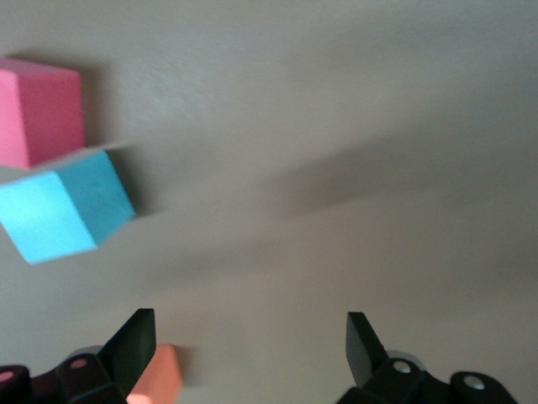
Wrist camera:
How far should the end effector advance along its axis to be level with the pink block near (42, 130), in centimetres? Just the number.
6.0
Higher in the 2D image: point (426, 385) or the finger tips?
the finger tips
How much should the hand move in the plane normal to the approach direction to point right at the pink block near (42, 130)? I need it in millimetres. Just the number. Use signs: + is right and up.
[-143, 107]
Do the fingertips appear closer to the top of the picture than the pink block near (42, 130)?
no
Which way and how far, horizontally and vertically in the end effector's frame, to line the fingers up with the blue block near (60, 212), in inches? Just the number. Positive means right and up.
[-5.3, 2.1]
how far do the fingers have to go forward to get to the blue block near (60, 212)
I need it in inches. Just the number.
2.4
